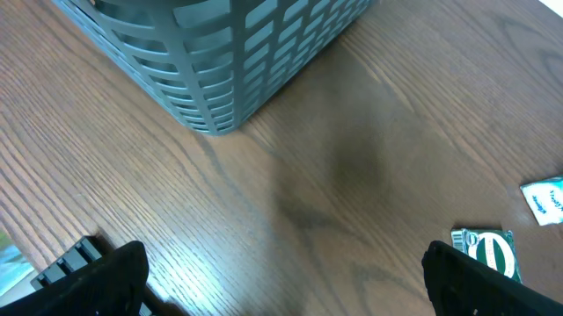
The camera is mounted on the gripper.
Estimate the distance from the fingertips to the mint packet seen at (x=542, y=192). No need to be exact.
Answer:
42 centimetres
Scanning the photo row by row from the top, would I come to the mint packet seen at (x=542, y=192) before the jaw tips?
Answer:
yes
